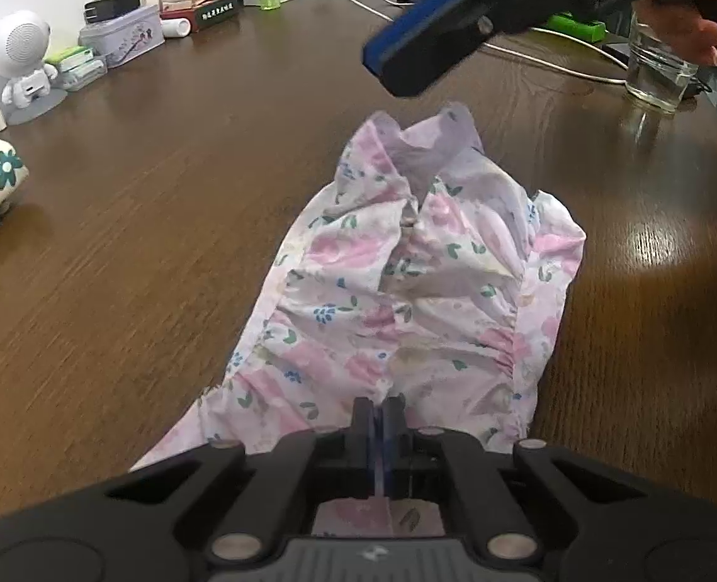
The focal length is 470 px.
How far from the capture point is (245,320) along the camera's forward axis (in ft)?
0.694

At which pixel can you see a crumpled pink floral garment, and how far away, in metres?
(408, 285), 0.179 metres

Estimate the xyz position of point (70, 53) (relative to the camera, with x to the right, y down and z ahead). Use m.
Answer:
(-0.364, -0.298, 0.456)

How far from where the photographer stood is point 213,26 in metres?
0.597

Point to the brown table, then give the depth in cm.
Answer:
[124,235], 26.1 cm

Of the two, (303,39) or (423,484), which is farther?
(303,39)

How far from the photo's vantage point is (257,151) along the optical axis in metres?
0.317

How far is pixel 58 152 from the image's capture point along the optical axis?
353mm

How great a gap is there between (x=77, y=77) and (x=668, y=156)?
0.637 m

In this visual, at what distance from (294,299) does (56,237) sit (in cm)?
19.2

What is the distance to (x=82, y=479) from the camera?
6.16 inches

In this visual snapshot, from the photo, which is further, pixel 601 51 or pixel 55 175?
pixel 601 51

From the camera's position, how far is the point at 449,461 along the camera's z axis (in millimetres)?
89

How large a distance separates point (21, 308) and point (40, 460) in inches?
4.15

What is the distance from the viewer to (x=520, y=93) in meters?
0.384

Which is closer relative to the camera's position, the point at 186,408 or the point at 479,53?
the point at 186,408

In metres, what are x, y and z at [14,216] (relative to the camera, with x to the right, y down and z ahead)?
(-0.266, -0.059, 0.289)

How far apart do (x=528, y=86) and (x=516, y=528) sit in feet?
1.411

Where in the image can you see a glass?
[656, 63]

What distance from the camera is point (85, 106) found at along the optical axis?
0.423 meters
